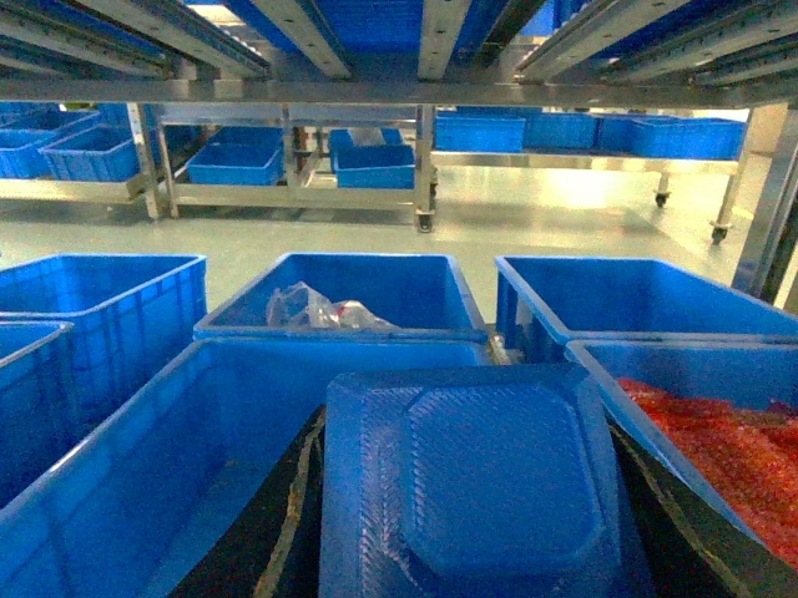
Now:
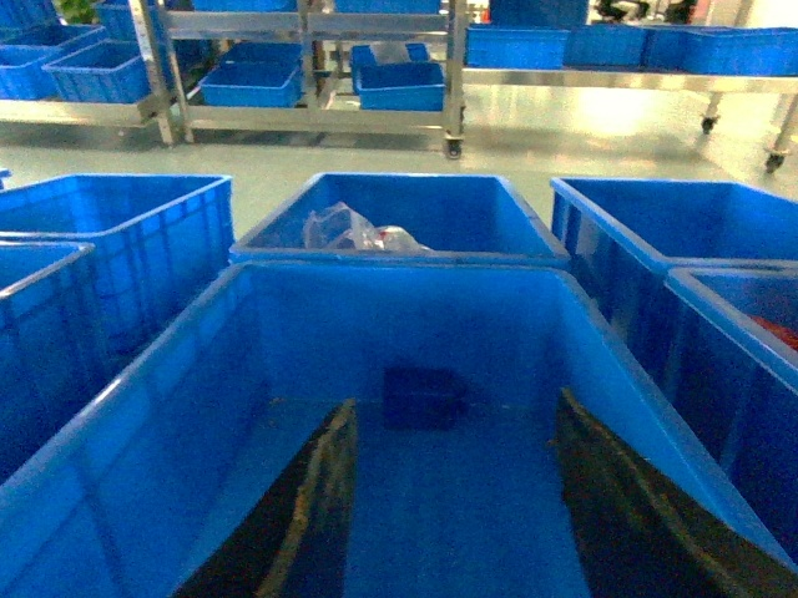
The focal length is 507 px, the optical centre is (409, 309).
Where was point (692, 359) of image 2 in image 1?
hidden
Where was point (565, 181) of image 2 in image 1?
[507, 259]
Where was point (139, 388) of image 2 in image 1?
[102, 448]
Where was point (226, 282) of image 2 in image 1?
[186, 357]
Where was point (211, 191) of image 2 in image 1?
[186, 270]
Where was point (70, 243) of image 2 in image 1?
[52, 322]
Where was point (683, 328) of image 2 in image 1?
hidden
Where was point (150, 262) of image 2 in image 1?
[124, 337]
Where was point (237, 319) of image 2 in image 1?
[195, 389]
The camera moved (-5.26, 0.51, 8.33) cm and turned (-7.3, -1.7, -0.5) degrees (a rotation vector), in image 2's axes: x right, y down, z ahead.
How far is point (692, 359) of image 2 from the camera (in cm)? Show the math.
Match in image 1: hidden, so can't triangulate
Depth by eye ≈ 44.0 cm
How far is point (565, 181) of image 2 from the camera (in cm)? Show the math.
Match in image 1: (507, 259)
Lens distortion: small
Corrected for the turn = (507, 259) rotated by (7.3, 1.7, 0.5) degrees = (526, 193)
Disparity in x = 526 - 565 = -39 px
Pixels from centre = 526 - 409 = 117 px
Depth = (focal length · move right - pixels from centre · move ahead) / disparity = (507 · (-5.26) - 117 · 8.33) / (-39) = (-2666.82 - 974.61) / (-39) = -3641.43 / (-39) = 93.4 cm
